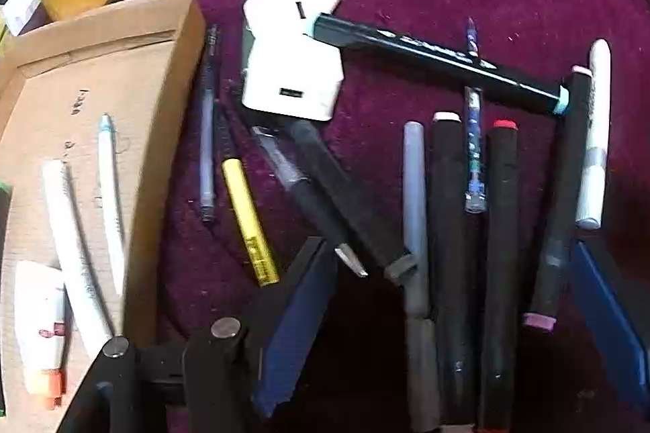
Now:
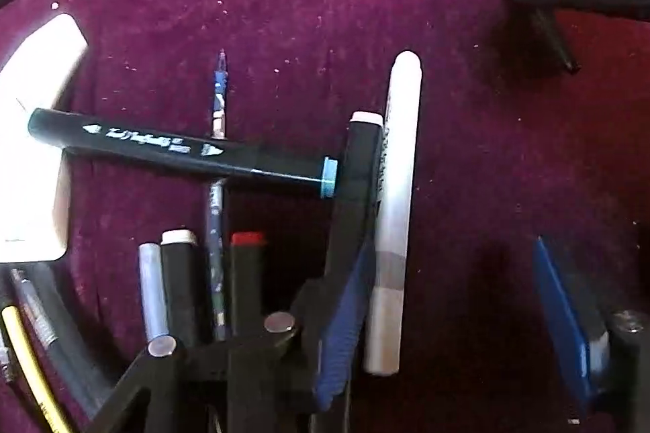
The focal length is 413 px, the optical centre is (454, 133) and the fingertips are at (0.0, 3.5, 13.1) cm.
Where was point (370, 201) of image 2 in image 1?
[587, 118]
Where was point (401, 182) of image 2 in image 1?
[603, 111]
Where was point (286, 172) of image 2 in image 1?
[538, 90]
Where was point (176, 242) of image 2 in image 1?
[452, 119]
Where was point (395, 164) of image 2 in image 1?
[599, 100]
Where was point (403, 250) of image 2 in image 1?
[605, 149]
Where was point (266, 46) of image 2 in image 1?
[500, 23]
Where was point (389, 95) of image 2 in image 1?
[591, 62]
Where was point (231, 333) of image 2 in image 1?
[485, 186]
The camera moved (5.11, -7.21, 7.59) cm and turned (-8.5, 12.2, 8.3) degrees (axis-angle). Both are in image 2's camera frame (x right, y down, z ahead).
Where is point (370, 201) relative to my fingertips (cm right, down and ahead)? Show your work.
Same point in image 1: (587, 118)
Lens distortion: small
With the camera's turn undone = (587, 118) rotated by (8.5, -12.2, -8.3) degrees = (489, 45)
Shift in y = 45 − 201 = -156 px
Pixels from centre = 45 − 133 = -88 px
Depth = (focal length × move down − pixels from centre × move ahead) ÷ shift = (413 × (-7.21) − (-88) × 7.59) ÷ (-156) = (-2977.73 − (-667.92)) ÷ (-156) = -2309.81 ÷ (-156) = 14.8 cm
Right of the camera = (x − centre x) × depth ÷ focal length = (370 − 454) × 14.8 ÷ 413 = -3.0 cm
Down from the camera = (y − centre y) × depth ÷ focal length = (201 − 133) × 14.8 ÷ 413 = 2.4 cm
From the fingertips = (right, down, depth) − fingertips = (-3.0, 2.4, 14.8) − (0.0, 3.5, 13.1) = (-3.0, -1.1, 1.7) cm
Between the fingers? no
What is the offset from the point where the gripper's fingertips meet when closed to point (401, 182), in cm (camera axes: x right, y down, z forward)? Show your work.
Same point in image 1: (603, 111)
Lens distortion: small
With the camera's turn undone = (603, 111) rotated by (8.5, -12.2, -8.3) degrees = (503, 37)
Shift in y = 37 − 182 = -145 px
Pixels from centre = 37 − 133 = -96 px
Depth = (focal length × move down − pixels from centre × move ahead) ÷ shift = (413 × (-7.21) − (-96) × 7.59) ÷ (-145) = (-2977.73 − (-728.64)) ÷ (-145) = -2249.09 ÷ (-145) = 15.5 cm
Right of the camera = (x − centre x) × depth ÷ focal length = (401 − 454) × 15.5 ÷ 413 = -2.0 cm
Down from the camera = (y − centre y) × depth ÷ focal length = (182 − 133) × 15.5 ÷ 413 = 1.8 cm
From the fingertips = (right, down, depth) − fingertips = (-2.0, 1.8, 15.5) − (0.0, 3.5, 13.1) = (-2.0, -1.7, 2.4) cm
Between the fingers? no
